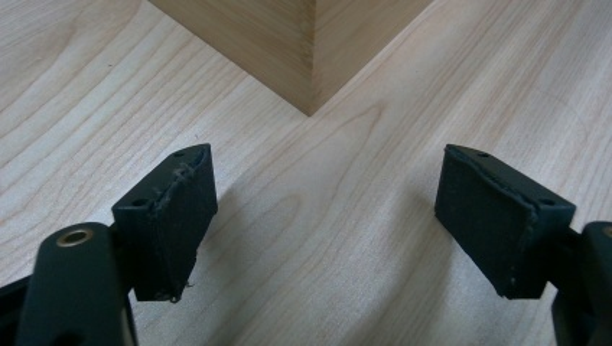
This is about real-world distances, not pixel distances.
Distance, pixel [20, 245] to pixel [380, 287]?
11.2 cm
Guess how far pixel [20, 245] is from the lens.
9.6 cm
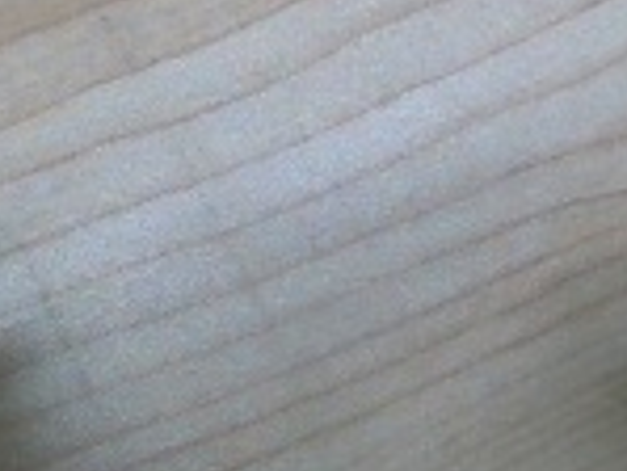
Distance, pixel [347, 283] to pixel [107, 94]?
3.9 cm
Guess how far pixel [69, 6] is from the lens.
12.2 cm
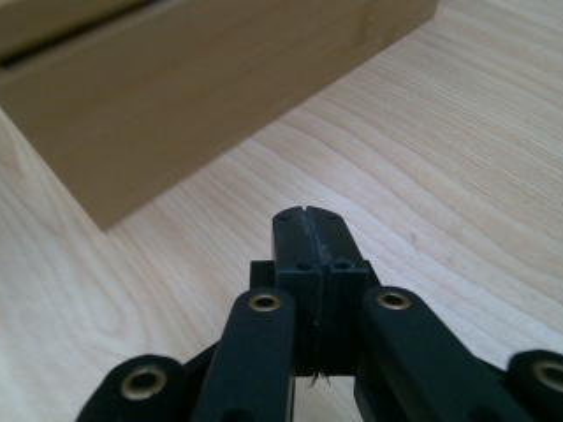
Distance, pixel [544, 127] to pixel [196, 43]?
16.5 cm
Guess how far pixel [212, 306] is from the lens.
13.9 cm
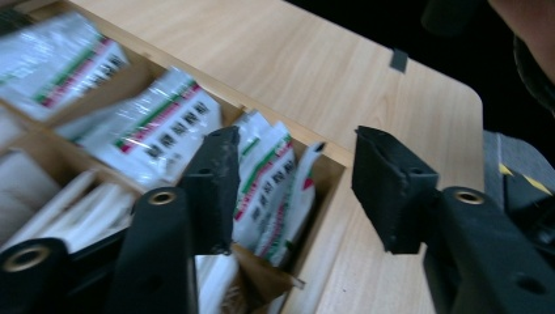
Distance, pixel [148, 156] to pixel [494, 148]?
160.4 cm
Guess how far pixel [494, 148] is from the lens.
132.5 cm
